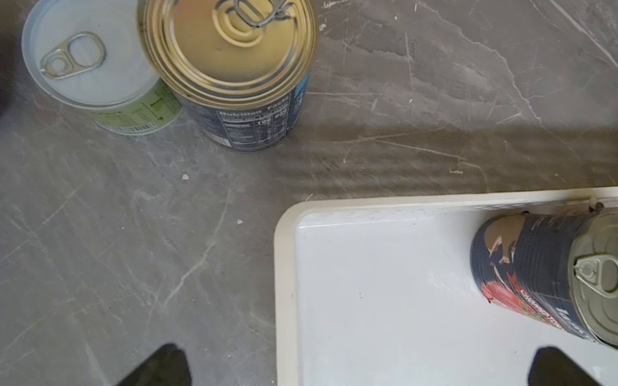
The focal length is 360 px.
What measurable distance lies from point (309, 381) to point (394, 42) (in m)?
0.266

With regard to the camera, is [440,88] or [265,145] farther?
[440,88]

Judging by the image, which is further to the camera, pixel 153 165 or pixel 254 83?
pixel 153 165

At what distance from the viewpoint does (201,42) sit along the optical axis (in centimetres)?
18.0

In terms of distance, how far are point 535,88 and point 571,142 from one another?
0.196ft

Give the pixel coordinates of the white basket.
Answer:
(419,202)

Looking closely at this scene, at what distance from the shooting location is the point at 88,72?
221 millimetres

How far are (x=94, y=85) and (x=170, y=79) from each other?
7.3 cm

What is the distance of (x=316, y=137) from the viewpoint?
0.958 feet

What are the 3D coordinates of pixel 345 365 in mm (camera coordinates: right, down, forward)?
(29, 119, 278)

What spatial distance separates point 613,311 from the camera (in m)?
0.191

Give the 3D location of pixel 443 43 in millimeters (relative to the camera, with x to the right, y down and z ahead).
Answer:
(124, -129, 311)

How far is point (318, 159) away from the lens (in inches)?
11.43

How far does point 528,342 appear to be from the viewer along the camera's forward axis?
294 millimetres

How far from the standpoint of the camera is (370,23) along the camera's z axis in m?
0.305

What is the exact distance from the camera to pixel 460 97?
12.14 inches

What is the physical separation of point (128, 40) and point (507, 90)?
307 millimetres
